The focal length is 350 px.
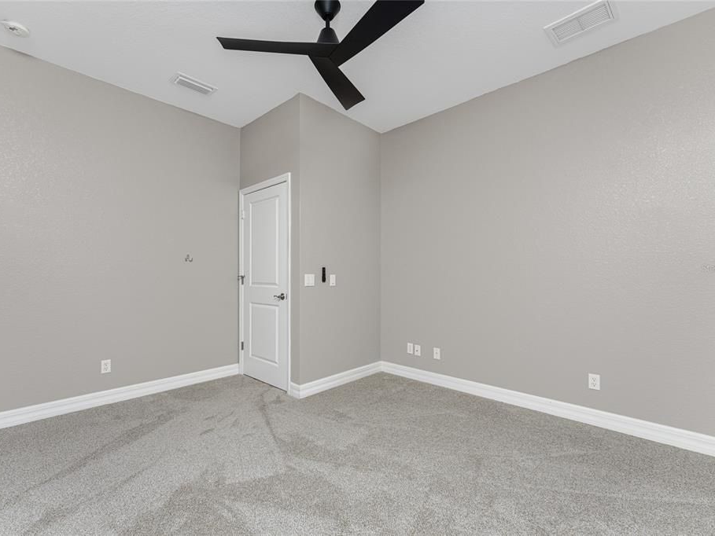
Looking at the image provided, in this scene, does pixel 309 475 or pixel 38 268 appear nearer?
pixel 309 475

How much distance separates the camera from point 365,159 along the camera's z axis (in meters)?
4.20

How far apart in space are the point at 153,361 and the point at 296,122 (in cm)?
276

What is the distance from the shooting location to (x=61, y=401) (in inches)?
112

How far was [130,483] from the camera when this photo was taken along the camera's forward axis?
75.4 inches

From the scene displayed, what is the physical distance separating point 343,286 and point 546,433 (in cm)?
222

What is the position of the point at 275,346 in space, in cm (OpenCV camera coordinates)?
(-86, 81, 363)

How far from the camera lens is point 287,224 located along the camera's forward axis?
354 cm

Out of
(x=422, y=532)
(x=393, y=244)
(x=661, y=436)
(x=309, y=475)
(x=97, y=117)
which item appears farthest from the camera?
(x=393, y=244)

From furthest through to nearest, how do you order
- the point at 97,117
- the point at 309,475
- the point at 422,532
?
the point at 97,117 → the point at 309,475 → the point at 422,532

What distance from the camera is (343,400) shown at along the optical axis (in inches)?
130

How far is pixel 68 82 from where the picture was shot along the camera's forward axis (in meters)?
2.93

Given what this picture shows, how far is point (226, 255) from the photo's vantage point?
4041 millimetres

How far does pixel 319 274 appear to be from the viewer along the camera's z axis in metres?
3.61

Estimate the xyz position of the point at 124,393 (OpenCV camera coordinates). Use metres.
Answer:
(-2.17, 1.16, 3.18)

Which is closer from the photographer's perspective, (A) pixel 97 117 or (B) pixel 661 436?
(B) pixel 661 436

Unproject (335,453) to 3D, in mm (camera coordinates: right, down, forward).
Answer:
(-151, 1221, 2315)

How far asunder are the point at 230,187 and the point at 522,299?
11.0 ft

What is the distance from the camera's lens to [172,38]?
2577mm

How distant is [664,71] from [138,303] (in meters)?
4.71

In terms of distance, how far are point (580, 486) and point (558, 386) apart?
1118 millimetres

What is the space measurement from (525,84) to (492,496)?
128 inches

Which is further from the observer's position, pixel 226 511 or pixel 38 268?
pixel 38 268
